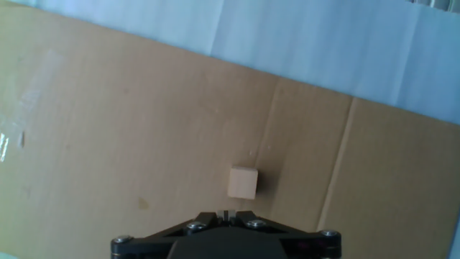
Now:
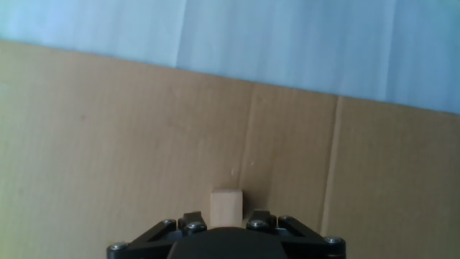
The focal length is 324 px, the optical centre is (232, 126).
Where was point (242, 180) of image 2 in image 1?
[259, 160]
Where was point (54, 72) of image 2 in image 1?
[104, 48]
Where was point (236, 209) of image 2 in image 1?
[251, 186]
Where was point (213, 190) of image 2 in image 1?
[233, 166]
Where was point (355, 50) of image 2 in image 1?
[374, 57]
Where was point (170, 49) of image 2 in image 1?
[207, 38]
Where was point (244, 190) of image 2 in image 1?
[259, 169]
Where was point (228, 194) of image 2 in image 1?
[245, 172]
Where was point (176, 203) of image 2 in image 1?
[199, 175]
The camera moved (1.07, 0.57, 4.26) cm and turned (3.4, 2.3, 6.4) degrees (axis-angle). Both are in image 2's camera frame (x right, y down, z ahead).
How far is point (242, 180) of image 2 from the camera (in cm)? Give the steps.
Match in image 1: (259, 160)
Lens distortion: small
Without the rotation = (259, 160) rotated by (-3.4, -2.3, -6.4) degrees = (251, 177)
Disparity in x = 251 - 242 = 9 px, too small to triangulate
Depth by eye: about 32.4 cm
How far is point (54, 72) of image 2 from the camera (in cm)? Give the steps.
Match in image 1: (104, 48)
Lens distortion: small
Without the rotation = (104, 48) rotated by (-3.4, -2.3, -6.4) degrees = (83, 82)
Disparity in x = 83 - 54 = 29 px
Pixels from centre = 83 - 232 = -149 px
Depth = (focal length * move right - pixels from centre * move ahead) / disparity = (324 * 1.07 - (-149) * 4.26) / 29 = (346.68 - (-634.74)) / 29 = 981.42 / 29 = 33.8 cm
